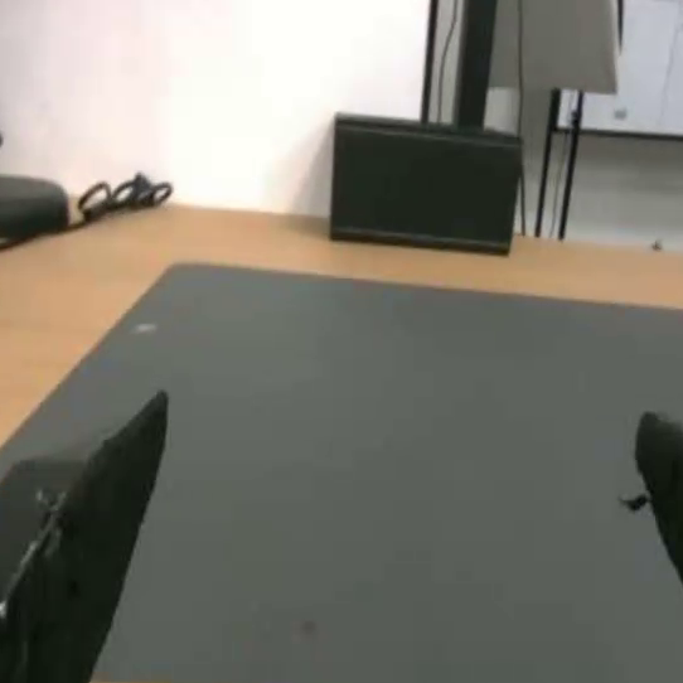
Prompt: How long is it, the black box?
Response: Somewhere around 196 millimeters.

